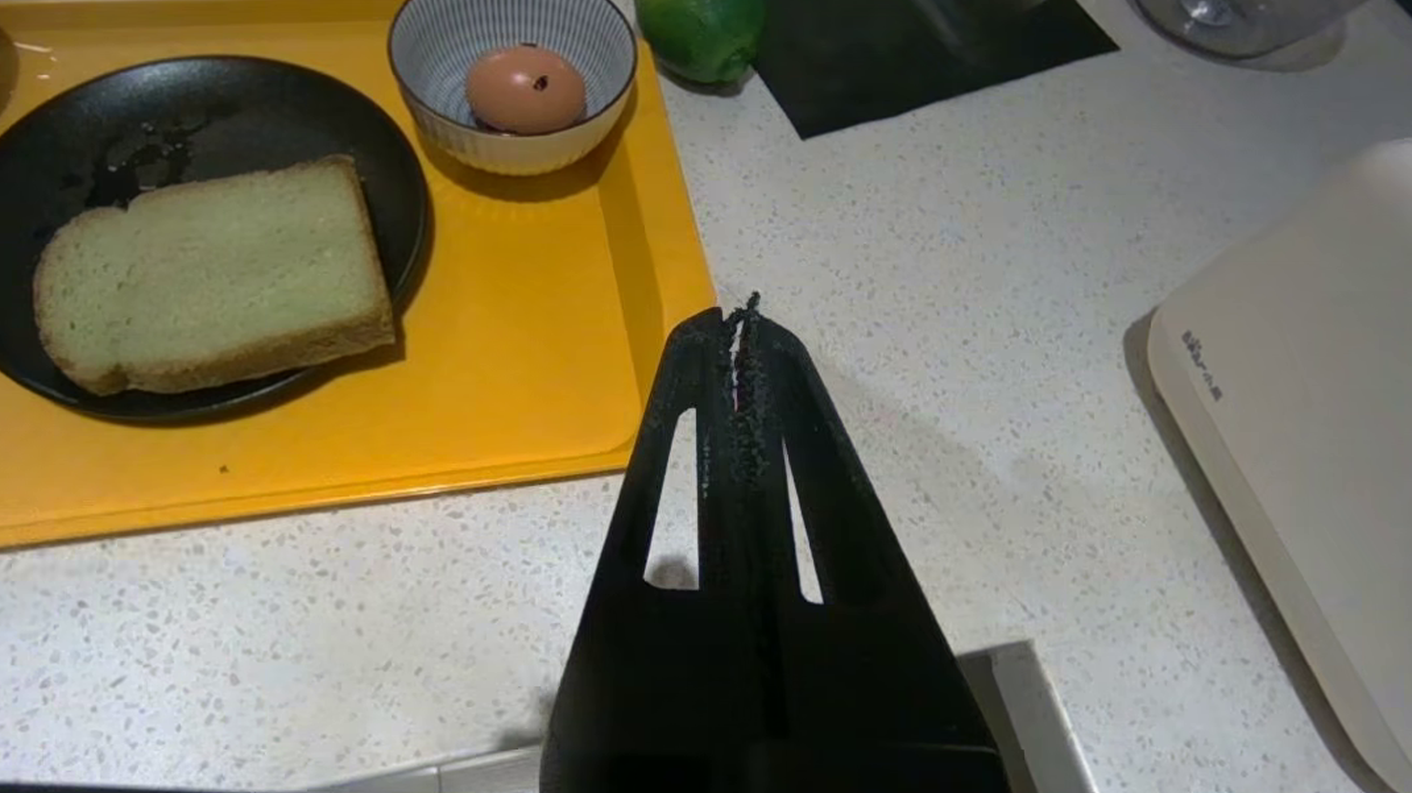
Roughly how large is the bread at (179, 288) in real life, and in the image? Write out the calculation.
Physical size ≈ 13.6 cm
Opposite edges: (36, 318), (375, 248)
Size in pixels = √((375 - 36)² + (318 - 248)²) = 346 px
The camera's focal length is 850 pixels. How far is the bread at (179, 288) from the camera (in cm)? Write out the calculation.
Depth = focal length × physical size / size in pixels = 850 × 13.6 / 346 = 33.4 cm
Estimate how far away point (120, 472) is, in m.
0.338
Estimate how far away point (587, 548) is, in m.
0.349
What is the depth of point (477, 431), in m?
0.366
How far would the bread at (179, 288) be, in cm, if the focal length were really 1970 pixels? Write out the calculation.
Depth = focal length × physical size / size in pixels = 1970 × 13.6 / 346 = 77.4 cm
